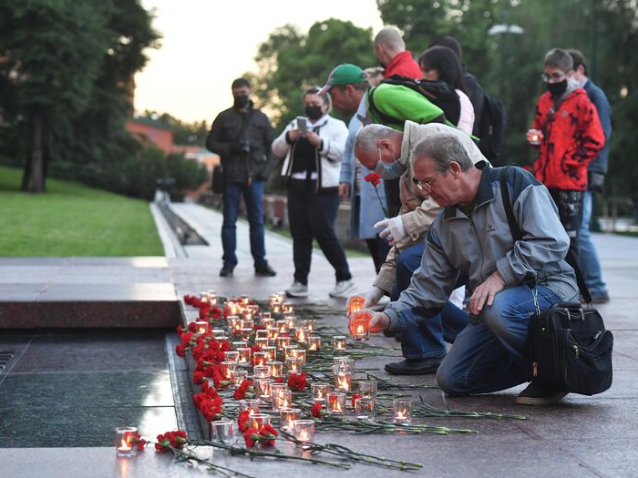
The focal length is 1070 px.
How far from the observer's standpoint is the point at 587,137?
8.86 meters

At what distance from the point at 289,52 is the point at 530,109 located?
24.0 metres

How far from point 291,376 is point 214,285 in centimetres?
522

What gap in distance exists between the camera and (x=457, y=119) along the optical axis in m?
6.89

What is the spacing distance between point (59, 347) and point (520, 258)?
4.29 m

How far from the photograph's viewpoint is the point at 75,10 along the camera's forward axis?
156 feet

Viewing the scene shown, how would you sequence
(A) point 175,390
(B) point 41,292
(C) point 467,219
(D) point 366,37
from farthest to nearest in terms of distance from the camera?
(D) point 366,37 > (B) point 41,292 > (A) point 175,390 > (C) point 467,219

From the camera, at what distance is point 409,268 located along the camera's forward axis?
218 inches

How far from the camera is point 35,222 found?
25420 mm

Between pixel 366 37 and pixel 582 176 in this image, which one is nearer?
pixel 582 176

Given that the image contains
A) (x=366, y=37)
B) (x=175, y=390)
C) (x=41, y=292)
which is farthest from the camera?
(x=366, y=37)

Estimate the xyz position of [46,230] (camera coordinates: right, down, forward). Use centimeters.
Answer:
(-560, -17, 2206)

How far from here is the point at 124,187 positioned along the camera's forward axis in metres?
76.4

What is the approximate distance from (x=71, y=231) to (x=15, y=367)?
1592 centimetres

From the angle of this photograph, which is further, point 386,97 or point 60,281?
point 60,281

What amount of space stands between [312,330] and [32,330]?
2790mm

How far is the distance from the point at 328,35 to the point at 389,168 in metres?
56.6

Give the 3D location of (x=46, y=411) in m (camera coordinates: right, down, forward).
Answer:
(-1.42, 0.90, 5.59)

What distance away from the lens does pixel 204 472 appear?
11.4ft

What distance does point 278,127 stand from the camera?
6932cm

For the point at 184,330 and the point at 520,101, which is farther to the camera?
the point at 520,101

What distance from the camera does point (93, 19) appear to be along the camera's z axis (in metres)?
49.0

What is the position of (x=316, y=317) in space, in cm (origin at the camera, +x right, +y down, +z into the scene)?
(-2, 56, 766)
